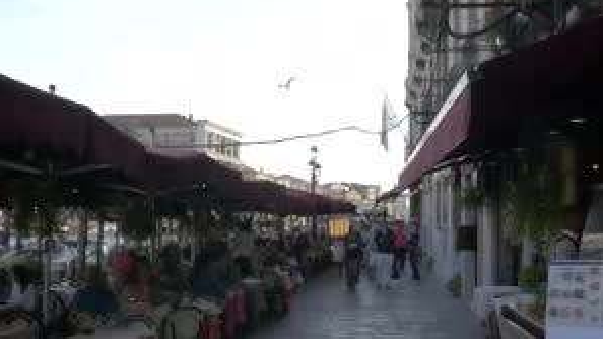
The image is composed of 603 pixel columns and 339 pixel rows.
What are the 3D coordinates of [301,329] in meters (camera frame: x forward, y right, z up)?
(14.35, -0.01, -2.80)

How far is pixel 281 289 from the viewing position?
16.4 meters

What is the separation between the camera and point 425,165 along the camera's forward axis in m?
7.87

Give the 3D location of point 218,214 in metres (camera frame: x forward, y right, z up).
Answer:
(20.86, -2.12, -1.14)

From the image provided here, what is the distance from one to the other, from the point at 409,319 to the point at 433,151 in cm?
942

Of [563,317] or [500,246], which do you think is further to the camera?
[500,246]

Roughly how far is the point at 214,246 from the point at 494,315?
5.38 meters

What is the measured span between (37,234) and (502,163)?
6.80m

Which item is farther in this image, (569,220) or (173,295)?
(173,295)

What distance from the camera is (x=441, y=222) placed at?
26.5 metres

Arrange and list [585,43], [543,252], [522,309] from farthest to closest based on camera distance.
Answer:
[543,252] > [522,309] > [585,43]

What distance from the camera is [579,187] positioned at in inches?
359

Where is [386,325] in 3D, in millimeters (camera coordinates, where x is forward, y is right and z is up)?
(14852, 1508, -2798)

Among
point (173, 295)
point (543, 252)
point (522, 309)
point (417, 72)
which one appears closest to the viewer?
point (522, 309)

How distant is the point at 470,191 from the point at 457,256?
303 inches

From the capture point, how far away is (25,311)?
357 inches

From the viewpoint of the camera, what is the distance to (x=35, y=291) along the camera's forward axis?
1067cm

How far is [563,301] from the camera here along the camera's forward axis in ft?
17.7

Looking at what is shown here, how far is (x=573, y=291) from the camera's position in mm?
5389

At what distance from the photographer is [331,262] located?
3570cm

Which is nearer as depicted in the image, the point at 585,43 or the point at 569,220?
the point at 585,43

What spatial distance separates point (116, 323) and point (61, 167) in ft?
5.77

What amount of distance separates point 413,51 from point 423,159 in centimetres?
3261
